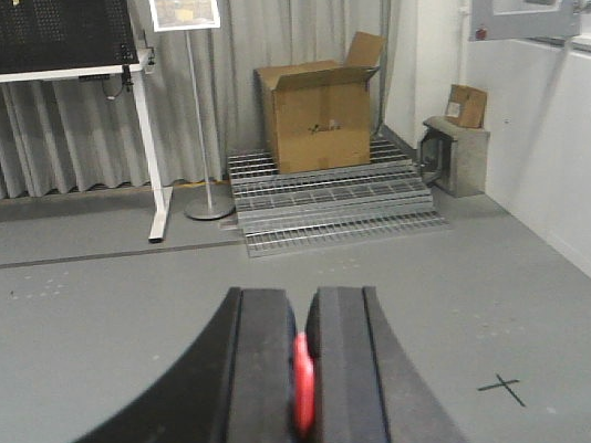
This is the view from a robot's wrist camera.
How far is the spot at pixel (552, 71) from where the picture was taken?
Answer:
2.13m.
distance camera the spot at pixel (225, 413)
Answer:
0.08m.
Am I right that the spot at pixel (387, 143) is closer to the camera than the spot at pixel (40, 41), or not? Answer yes or no.
Answer:
No.
